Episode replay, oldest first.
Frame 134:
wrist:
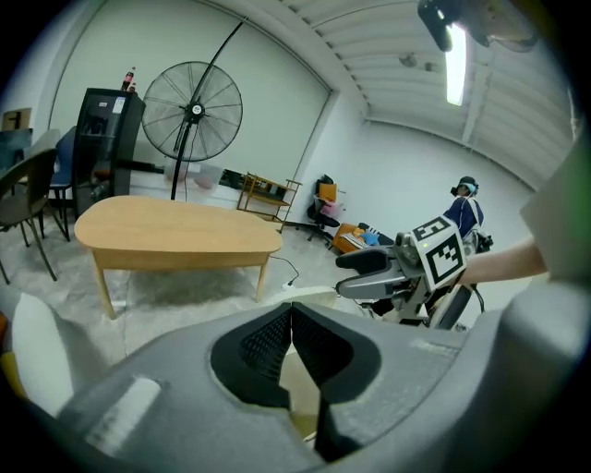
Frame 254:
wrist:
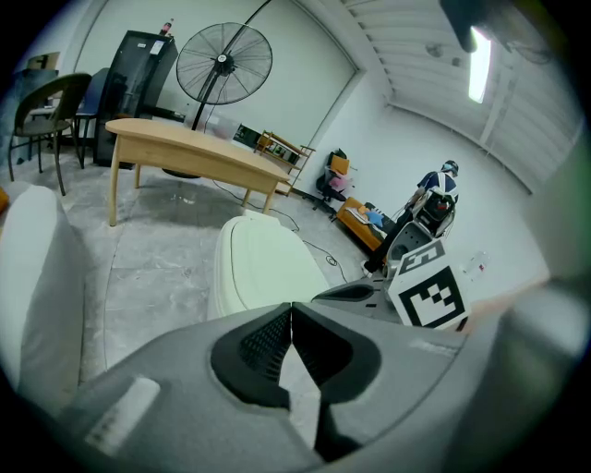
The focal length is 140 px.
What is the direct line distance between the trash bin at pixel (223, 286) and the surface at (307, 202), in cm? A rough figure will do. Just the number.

246

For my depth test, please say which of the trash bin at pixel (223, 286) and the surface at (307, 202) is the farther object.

surface at (307, 202)

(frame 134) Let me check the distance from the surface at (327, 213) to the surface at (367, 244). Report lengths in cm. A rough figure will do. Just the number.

86

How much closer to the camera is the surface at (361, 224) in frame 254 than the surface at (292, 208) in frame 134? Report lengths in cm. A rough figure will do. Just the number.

51

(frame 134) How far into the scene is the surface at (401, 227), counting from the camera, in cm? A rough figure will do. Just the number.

202

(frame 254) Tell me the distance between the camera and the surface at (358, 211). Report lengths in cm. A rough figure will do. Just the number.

228

